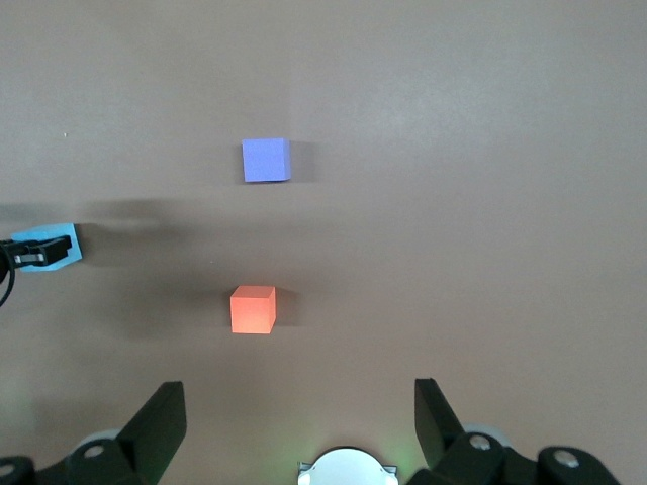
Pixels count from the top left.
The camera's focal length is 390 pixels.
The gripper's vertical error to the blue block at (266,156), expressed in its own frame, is 13.9 cm up.
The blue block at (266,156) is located 44.3 cm from the end effector's fingertips.
